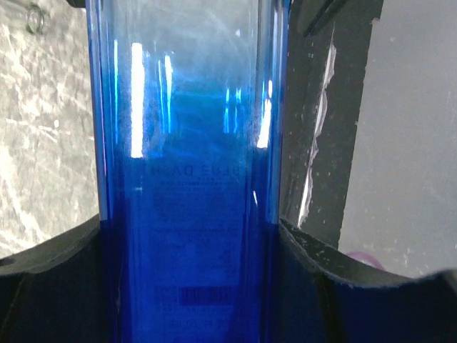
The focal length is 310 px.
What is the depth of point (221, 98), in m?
0.11
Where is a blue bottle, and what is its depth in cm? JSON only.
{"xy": [188, 55], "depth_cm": 10.4}
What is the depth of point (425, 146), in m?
0.40
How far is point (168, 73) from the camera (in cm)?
10.5
